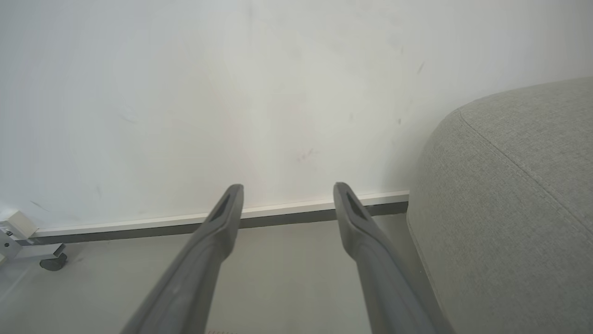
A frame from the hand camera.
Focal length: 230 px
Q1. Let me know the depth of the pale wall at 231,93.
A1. 41.6 centimetres

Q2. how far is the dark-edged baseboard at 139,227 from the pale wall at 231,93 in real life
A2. 51.6 centimetres

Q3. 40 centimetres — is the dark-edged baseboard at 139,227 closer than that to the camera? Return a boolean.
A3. false

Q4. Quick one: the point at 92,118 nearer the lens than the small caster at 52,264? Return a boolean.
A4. true

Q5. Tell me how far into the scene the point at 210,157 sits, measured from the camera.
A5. 50.5 centimetres

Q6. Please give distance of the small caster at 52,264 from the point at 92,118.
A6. 47.8 centimetres

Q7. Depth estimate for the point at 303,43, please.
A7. 36.2 centimetres

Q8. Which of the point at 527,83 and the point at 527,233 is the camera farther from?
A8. the point at 527,83

